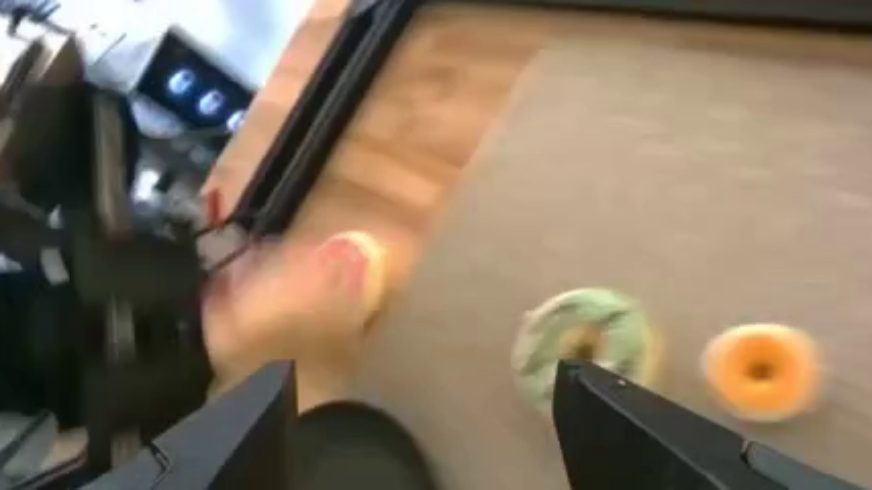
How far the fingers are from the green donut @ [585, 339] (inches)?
about 11.5 inches
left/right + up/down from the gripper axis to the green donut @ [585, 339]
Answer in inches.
4.3 inches to the right and 4.2 inches down
